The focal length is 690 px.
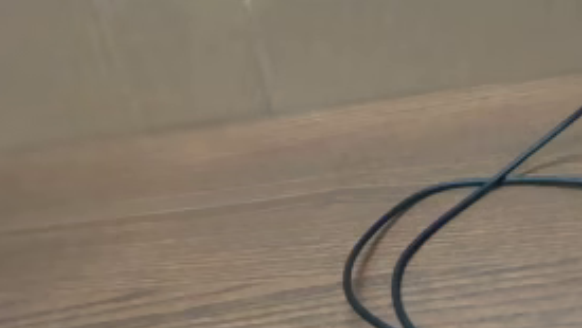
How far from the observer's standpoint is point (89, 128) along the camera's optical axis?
0.712 m

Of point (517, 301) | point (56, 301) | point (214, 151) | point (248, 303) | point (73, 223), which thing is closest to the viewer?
point (517, 301)

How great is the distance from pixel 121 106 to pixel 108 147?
0.042 m

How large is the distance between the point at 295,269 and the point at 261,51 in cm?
26.6

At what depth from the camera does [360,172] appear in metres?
0.526

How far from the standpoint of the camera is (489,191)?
462 mm

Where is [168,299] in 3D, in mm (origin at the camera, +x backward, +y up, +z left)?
(-442, -85, 77)

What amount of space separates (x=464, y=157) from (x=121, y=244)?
0.861 feet

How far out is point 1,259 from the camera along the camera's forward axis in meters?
0.536

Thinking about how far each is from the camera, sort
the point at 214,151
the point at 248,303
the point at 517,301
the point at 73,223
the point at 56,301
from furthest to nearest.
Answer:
the point at 214,151, the point at 73,223, the point at 56,301, the point at 248,303, the point at 517,301

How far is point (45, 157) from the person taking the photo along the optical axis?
701 mm

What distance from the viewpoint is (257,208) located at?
0.514 m

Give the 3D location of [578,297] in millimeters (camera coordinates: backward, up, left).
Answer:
(-358, -70, -151)

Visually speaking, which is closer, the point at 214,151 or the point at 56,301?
the point at 56,301

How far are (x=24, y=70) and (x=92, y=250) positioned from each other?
0.267 meters

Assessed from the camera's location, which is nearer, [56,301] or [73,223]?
[56,301]

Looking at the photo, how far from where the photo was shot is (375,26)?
60.6 centimetres

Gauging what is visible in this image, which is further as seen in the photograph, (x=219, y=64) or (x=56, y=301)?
(x=219, y=64)

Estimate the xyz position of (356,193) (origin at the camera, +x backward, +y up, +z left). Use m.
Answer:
(-0.499, -0.021, -0.048)

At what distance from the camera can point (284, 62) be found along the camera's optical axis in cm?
63.8

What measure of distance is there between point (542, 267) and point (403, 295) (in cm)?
8.0

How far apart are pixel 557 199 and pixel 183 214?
27.2cm

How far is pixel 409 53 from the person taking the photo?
2.007 ft
